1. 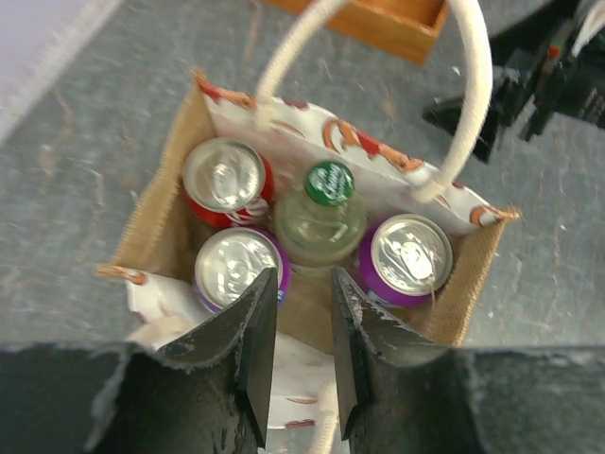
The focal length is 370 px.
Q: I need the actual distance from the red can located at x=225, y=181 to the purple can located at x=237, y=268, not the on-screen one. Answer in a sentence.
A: The real-world distance between the red can located at x=225, y=181 and the purple can located at x=237, y=268 is approximately 6.0 cm.
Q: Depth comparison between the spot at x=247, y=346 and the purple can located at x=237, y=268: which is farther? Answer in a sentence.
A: Between the spot at x=247, y=346 and the purple can located at x=237, y=268, the more distant from the lens is the purple can located at x=237, y=268.
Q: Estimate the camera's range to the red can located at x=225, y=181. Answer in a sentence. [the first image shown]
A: Seen from the camera, the red can located at x=225, y=181 lies at a depth of 25.0 cm.
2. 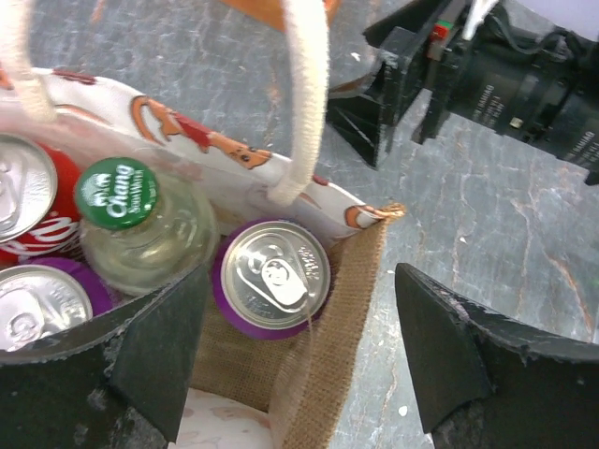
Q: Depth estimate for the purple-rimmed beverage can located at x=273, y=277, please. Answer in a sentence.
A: The depth of the purple-rimmed beverage can located at x=273, y=277 is 18.1 cm.
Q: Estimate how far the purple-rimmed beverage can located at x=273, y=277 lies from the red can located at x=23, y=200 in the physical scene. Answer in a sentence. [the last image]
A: The direct distance between the red can located at x=23, y=200 and the purple-rimmed beverage can located at x=273, y=277 works out to 12.1 cm.
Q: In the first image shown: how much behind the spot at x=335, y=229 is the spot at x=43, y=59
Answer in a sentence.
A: Along the optical axis, the spot at x=43, y=59 is offset behind the spot at x=335, y=229 by 14.3 cm.
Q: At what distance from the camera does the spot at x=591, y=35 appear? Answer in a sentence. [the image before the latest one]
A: The range from the camera to the spot at x=591, y=35 is 24.4 cm.
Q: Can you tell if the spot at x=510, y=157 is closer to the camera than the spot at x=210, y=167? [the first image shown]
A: No.
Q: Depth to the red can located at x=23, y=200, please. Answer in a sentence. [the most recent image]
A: The camera is separated from the red can located at x=23, y=200 by 16.6 cm.
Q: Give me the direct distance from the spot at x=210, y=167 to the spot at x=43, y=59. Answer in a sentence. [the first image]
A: The distance of the spot at x=210, y=167 from the spot at x=43, y=59 is about 27.9 cm.
